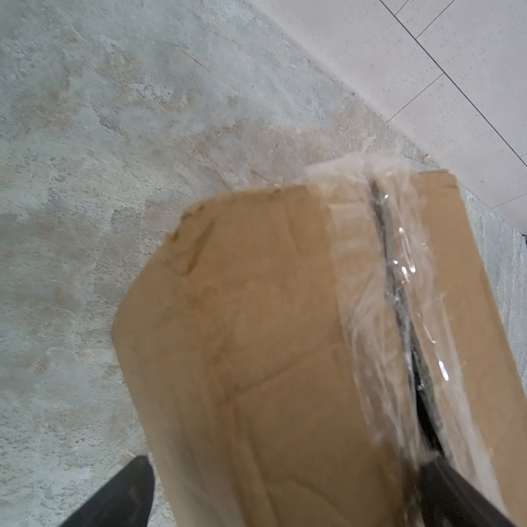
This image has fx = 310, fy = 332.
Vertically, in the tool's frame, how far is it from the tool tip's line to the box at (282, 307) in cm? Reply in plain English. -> Offset is 5.1 cm up.
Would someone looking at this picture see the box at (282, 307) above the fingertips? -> Yes.
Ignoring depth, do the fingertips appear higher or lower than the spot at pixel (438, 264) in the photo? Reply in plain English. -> In the photo, the fingertips appear lower than the spot at pixel (438, 264).
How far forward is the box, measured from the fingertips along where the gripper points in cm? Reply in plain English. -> Close to 0.5 cm.
